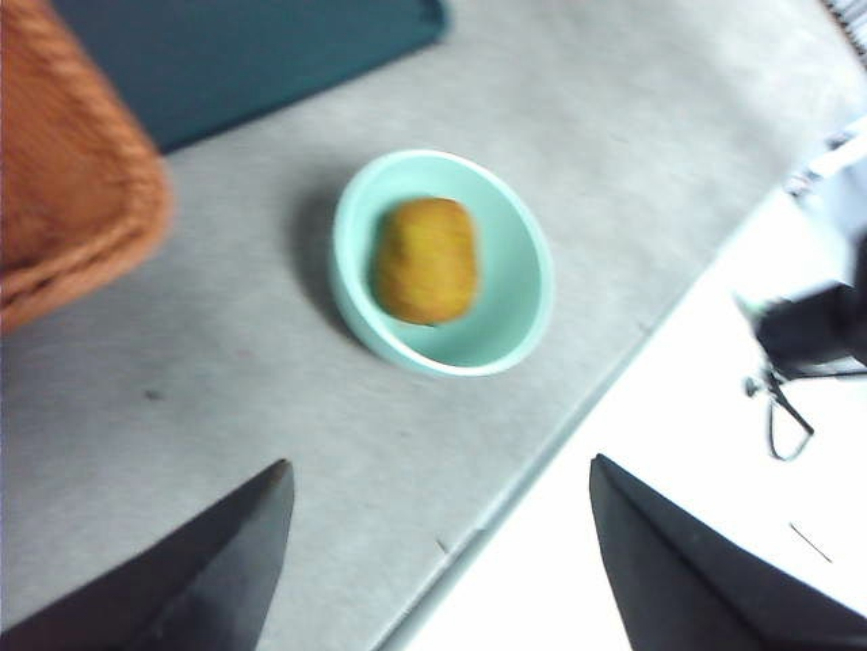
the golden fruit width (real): 2.2 inches.
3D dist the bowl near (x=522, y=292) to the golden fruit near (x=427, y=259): 2.2 inches.
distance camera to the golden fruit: 12.5 inches.
